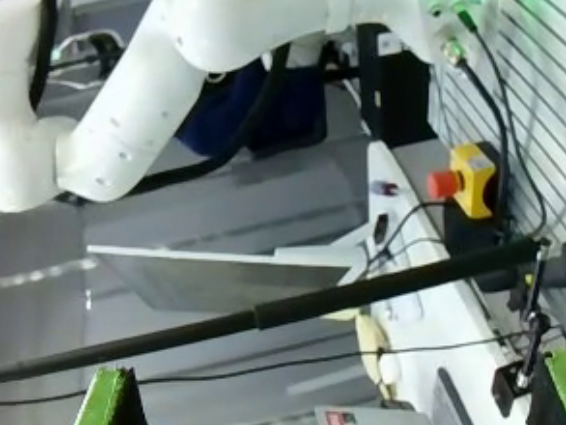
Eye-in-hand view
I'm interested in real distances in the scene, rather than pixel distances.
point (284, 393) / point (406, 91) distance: 1.49 metres
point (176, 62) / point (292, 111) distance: 2.32 metres
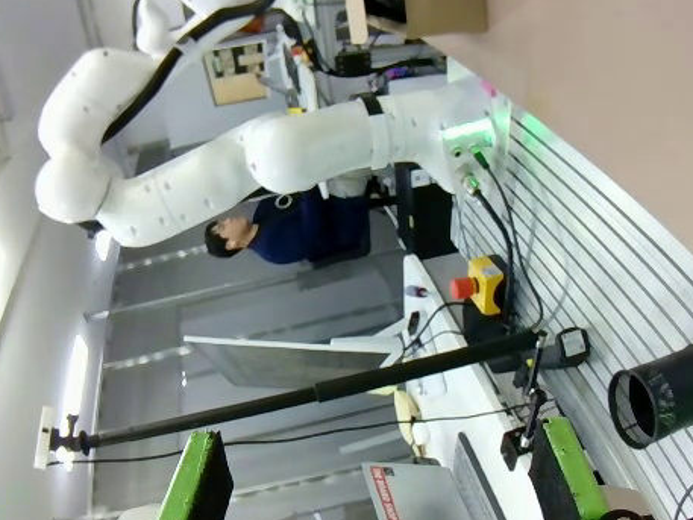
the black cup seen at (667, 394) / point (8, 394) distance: 2.82 metres
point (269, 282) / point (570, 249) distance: 3.79 metres
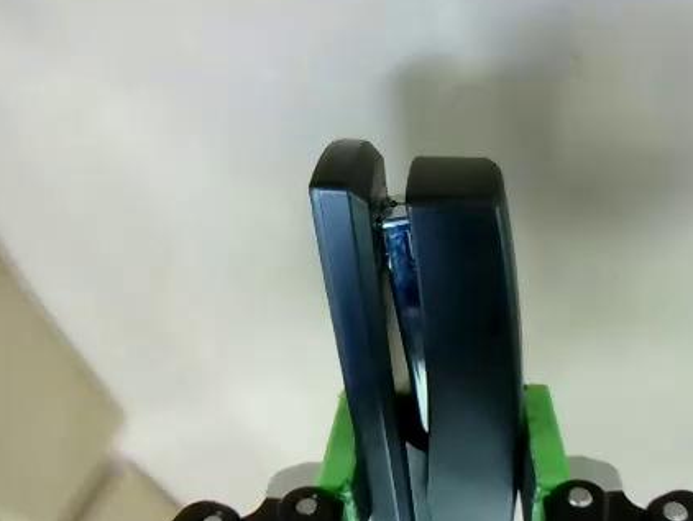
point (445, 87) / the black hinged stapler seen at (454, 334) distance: 0.07 metres
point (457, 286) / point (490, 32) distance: 0.07 metres
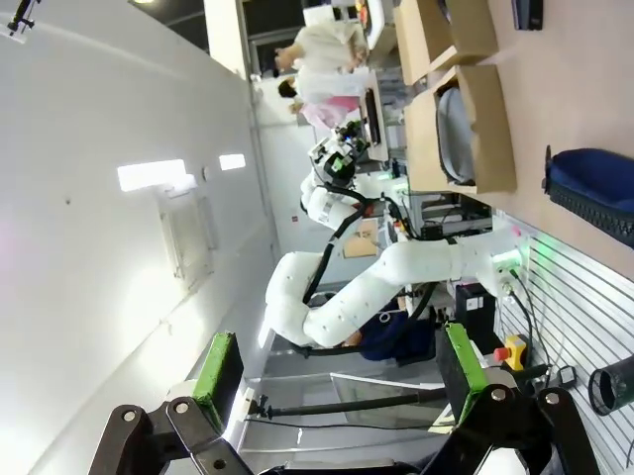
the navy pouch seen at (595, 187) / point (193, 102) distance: 3.90 metres
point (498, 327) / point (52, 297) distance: 1.96 metres
